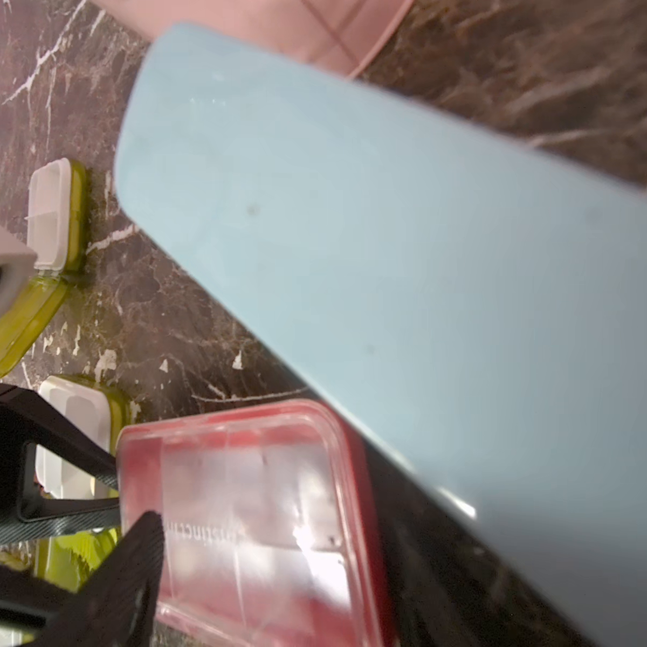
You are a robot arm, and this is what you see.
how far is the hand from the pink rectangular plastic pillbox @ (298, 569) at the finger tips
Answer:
The gap is 0.4 in.
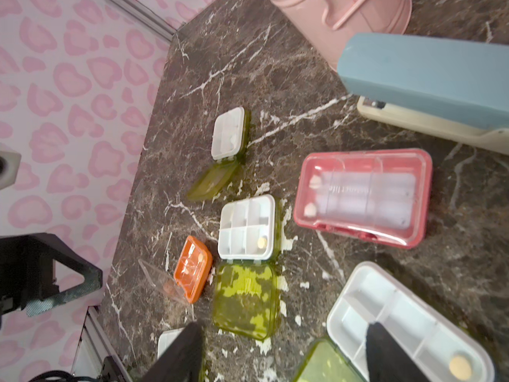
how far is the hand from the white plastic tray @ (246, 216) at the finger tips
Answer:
The gap is 8.2 in.
